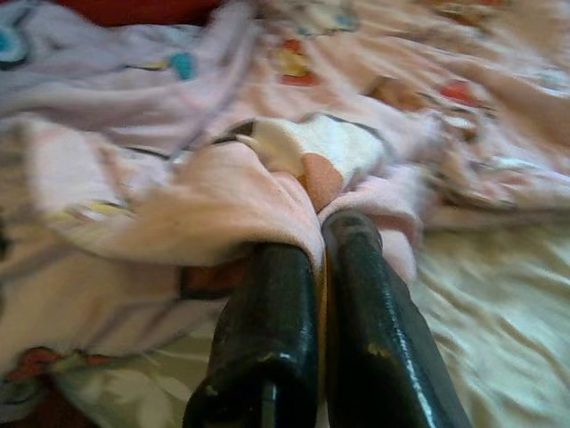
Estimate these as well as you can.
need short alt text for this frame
Gripper on a rumpled pink blanket
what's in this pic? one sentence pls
Two dark, shiny gripper fingers are pressed into a crumpled pink patterned blanket, with pale fabric beneath it.
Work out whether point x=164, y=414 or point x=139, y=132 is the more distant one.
point x=139, y=132
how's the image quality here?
It's blurry and low-detail, with the right side looking brighter and a bit washed out.
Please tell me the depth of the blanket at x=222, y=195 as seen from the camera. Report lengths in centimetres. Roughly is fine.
roughly 8 centimetres
